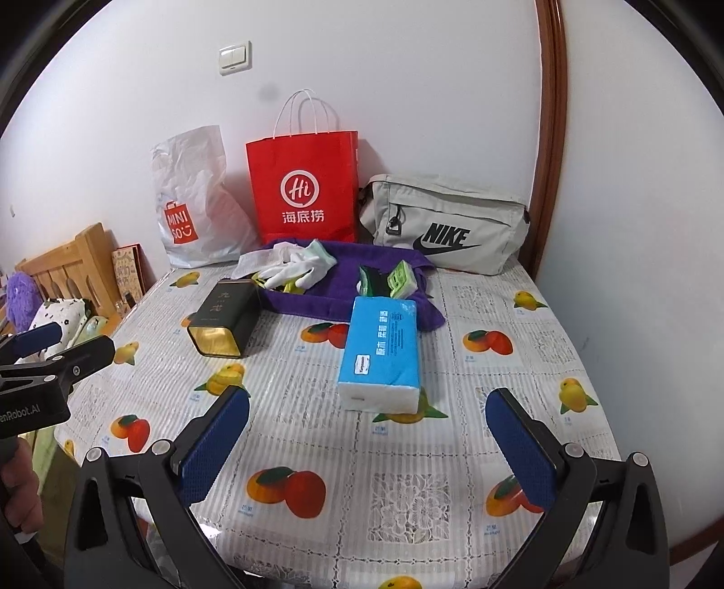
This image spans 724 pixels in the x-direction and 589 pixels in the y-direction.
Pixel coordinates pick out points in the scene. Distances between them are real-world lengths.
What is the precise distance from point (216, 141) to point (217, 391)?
496mm

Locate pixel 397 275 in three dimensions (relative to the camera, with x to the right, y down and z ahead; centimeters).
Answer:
(5.1, -5.6, 47.2)

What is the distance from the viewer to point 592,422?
26.7 centimetres

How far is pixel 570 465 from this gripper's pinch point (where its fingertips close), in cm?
9.4

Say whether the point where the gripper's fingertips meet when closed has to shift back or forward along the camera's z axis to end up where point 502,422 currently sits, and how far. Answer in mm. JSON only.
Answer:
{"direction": "back", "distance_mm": 38}

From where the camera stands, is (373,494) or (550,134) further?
(550,134)

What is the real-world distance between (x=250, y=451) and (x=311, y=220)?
19.00 inches

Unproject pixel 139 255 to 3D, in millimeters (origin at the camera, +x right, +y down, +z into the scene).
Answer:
(-836, -190, 751)

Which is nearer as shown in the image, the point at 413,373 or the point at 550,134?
the point at 413,373

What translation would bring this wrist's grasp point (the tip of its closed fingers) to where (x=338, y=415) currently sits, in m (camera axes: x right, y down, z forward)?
(-0.036, 0.089, 0.181)

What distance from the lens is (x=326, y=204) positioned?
569mm

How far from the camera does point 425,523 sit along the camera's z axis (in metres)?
0.204

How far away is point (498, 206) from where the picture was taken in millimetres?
515

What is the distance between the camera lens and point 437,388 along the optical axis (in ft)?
1.118

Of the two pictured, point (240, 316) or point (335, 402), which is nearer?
point (335, 402)

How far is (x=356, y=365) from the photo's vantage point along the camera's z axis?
0.299 m

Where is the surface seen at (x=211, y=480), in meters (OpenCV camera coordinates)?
(-0.052, 0.057, 0.068)

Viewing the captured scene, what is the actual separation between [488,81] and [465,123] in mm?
145

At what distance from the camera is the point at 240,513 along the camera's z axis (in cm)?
20.4

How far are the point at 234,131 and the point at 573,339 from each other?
3.284 ft

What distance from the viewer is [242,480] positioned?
0.234 meters

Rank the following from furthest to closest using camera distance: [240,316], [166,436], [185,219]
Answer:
[185,219] > [240,316] > [166,436]

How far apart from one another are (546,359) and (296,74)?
79.1 centimetres

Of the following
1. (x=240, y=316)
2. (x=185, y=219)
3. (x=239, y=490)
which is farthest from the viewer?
(x=185, y=219)

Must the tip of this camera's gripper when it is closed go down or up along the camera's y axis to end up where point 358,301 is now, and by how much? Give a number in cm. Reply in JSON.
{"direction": "up", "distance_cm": 4.6}

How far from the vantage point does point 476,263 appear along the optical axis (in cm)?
55.8

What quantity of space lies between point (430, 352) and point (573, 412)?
9.12 inches
